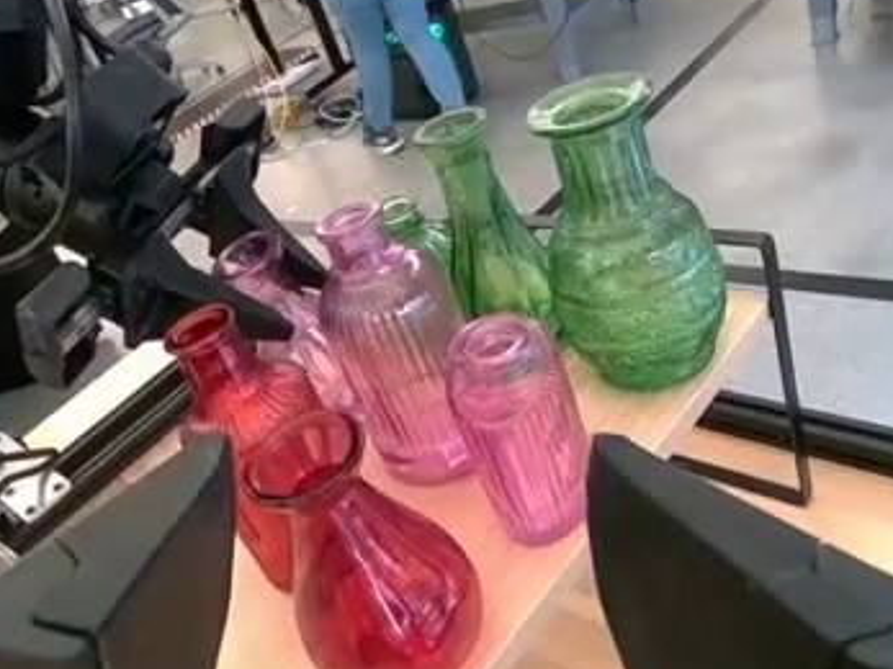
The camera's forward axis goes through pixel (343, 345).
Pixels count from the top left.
**Question:** Vector, fingertips to the wide round lip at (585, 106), camera axes x right, y down, z forward, meters.
**Answer:** (0.089, -0.111, 0.227)

